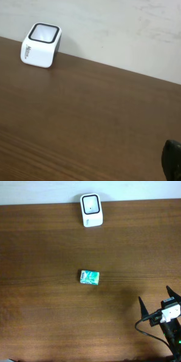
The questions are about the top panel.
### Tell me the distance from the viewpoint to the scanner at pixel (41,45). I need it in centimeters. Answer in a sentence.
From the viewpoint of this photo, the scanner at pixel (41,45) is 52.4 cm away.

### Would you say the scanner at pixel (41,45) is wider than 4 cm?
Yes

